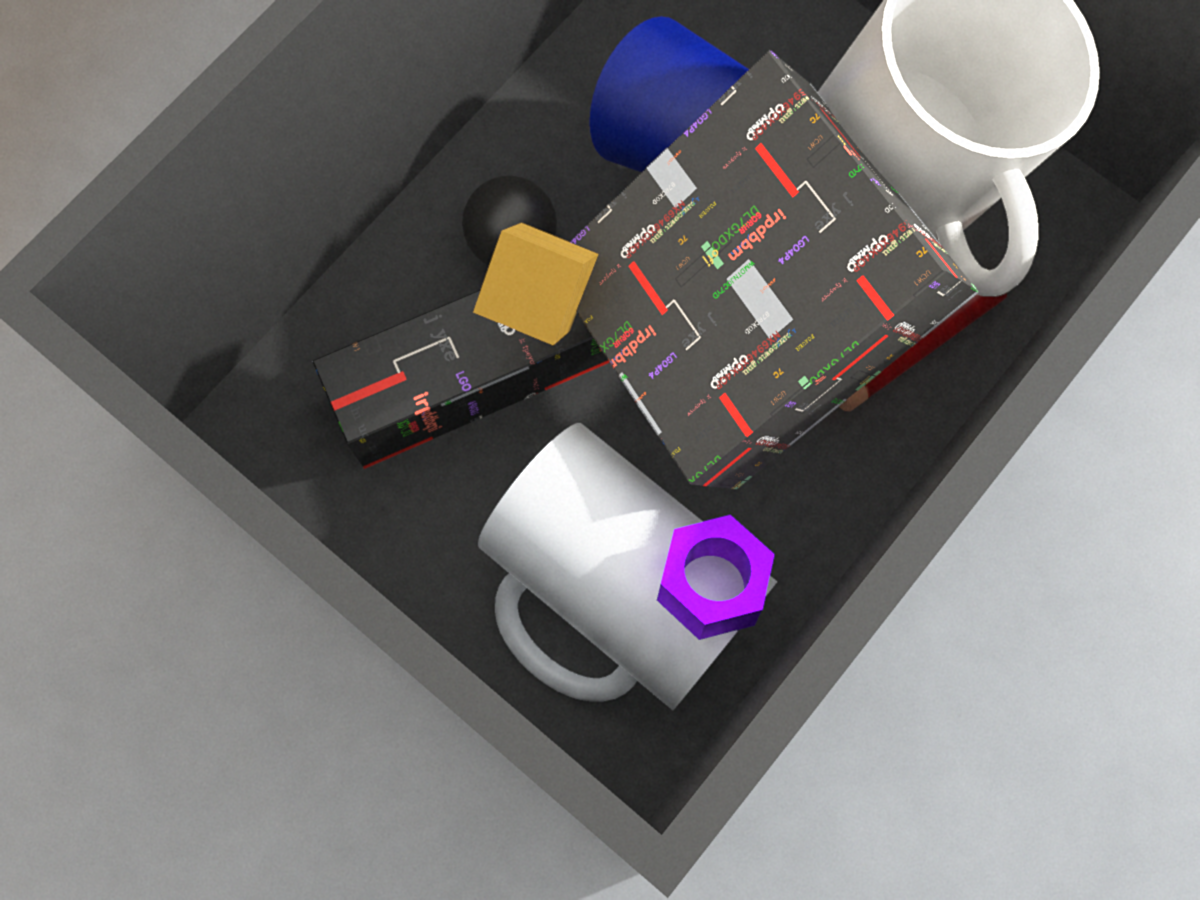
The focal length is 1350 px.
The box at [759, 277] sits 0.492 metres from the camera.
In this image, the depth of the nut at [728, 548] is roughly 0.511 metres.
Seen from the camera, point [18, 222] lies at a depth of 0.642 metres.
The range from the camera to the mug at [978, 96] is 0.560 metres.
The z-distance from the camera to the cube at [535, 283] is 0.501 metres.
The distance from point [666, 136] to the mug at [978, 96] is 0.131 metres.
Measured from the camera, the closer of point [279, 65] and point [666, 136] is point [279, 65].
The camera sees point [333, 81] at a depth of 0.524 metres.
